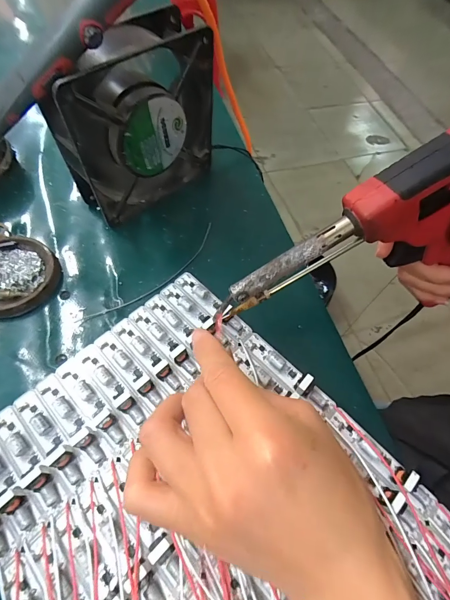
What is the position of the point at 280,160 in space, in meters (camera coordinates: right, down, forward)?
(0.254, -0.642, 1.429)

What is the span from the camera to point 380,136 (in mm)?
1531

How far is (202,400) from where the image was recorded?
0.469 ft

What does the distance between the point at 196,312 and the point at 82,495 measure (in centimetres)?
13.3

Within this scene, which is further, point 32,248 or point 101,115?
point 32,248

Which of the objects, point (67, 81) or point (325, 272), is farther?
point (325, 272)

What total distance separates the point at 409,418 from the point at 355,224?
302 mm

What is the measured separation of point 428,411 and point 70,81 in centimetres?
47.8

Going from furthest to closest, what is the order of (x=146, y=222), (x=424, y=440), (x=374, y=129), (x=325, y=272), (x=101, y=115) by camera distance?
(x=374, y=129) > (x=325, y=272) > (x=424, y=440) > (x=146, y=222) > (x=101, y=115)

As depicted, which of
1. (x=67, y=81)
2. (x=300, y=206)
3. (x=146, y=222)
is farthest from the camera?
(x=300, y=206)

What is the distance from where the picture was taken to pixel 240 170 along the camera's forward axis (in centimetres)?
31.9

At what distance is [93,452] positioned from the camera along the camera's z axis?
19.1cm

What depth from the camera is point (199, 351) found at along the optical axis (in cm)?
16.5

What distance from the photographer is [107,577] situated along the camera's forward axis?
0.167 meters

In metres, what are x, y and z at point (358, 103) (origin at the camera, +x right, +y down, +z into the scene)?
(0.732, -1.075, 1.688)

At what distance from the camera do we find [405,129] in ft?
5.376

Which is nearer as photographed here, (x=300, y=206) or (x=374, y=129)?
(x=300, y=206)

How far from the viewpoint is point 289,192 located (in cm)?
133.0

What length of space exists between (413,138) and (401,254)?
1.841m

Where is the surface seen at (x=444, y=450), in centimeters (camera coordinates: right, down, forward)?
(22.8, 15.6, 32.4)

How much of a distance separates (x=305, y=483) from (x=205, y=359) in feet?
0.225

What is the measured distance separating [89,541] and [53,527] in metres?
0.023

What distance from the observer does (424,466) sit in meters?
0.320
